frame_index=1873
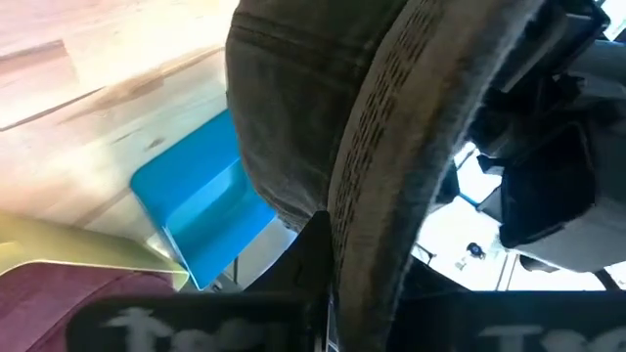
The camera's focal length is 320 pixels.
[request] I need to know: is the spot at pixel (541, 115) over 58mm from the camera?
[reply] Yep
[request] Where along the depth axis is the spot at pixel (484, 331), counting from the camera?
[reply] 35mm
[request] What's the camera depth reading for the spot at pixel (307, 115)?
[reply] 117mm
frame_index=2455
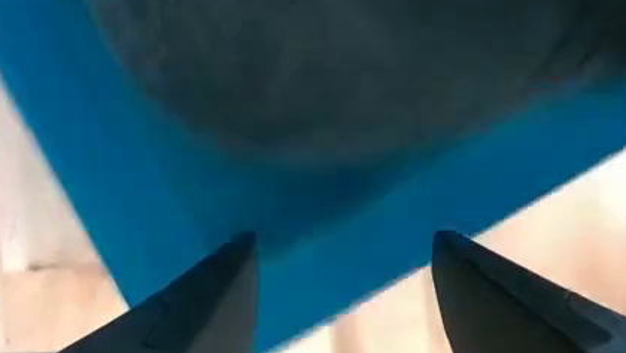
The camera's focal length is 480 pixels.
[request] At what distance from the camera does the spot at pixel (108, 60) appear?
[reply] 188mm
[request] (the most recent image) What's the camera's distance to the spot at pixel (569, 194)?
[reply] 205mm
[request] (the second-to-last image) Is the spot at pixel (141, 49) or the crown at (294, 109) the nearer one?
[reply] The crown at (294, 109)
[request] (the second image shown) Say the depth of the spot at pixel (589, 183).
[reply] 205mm
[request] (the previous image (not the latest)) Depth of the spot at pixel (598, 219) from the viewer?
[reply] 110mm
